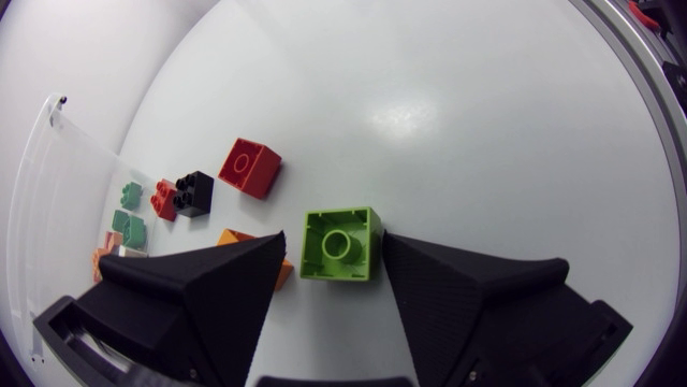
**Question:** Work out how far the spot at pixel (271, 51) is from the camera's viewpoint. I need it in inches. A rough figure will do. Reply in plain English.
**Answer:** Looking through the camera, the spot at pixel (271, 51) is about 9 in away.

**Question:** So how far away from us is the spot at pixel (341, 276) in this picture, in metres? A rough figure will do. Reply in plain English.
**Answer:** The camera is separated from the spot at pixel (341, 276) by 0.10 m.

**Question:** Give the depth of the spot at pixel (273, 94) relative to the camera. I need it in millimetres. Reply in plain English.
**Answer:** The spot at pixel (273, 94) lies at roughly 201 mm from the camera.

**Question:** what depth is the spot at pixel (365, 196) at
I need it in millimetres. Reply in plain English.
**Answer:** The estimated depth of the spot at pixel (365, 196) from the camera is 129 mm.

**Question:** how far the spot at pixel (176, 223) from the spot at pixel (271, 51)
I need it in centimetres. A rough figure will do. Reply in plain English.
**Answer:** In the real scene, the spot at pixel (176, 223) and the spot at pixel (271, 51) are separated by 21 cm, point to point.

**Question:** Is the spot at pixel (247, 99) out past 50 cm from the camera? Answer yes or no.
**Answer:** no

